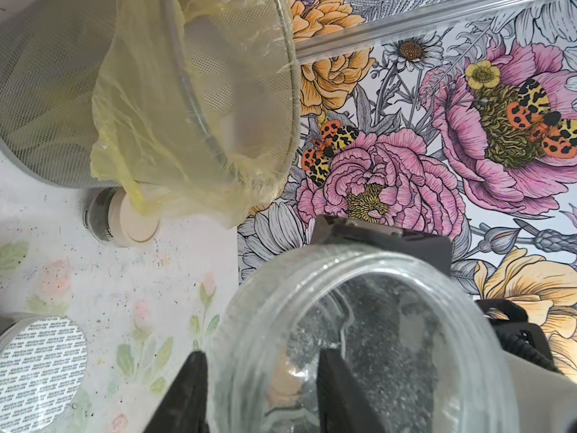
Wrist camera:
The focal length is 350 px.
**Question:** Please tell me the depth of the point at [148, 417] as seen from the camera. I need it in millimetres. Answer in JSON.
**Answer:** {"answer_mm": 555}

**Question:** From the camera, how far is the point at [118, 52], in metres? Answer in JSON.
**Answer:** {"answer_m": 0.228}

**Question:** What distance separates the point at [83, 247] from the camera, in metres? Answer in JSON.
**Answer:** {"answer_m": 0.451}

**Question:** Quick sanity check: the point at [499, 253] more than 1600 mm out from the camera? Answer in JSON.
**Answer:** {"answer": false}

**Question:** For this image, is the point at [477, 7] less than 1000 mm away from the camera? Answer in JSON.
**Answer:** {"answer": true}

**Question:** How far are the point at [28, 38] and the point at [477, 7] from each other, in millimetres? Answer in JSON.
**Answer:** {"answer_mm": 794}

